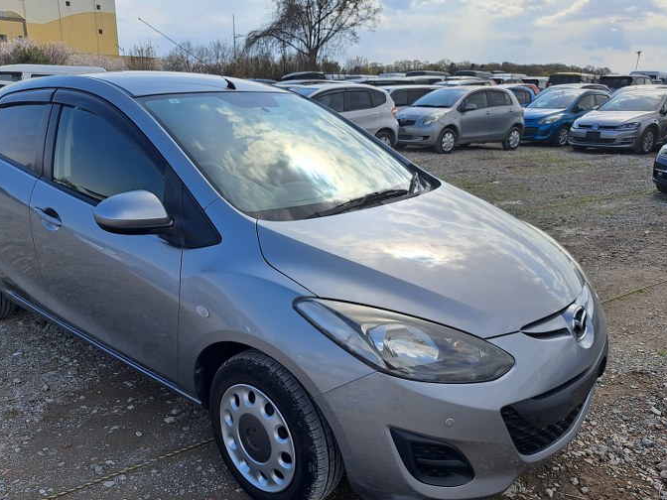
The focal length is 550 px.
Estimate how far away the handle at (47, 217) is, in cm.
252.3
